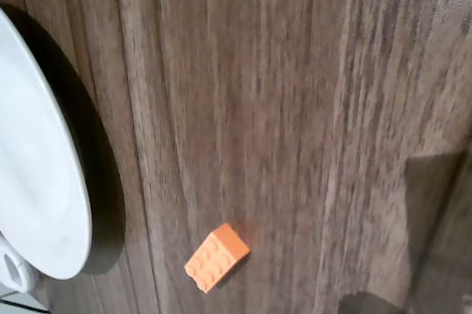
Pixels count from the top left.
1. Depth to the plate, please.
Its depth is about 0.263 m.
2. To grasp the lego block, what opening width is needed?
Just about 0.018 m.
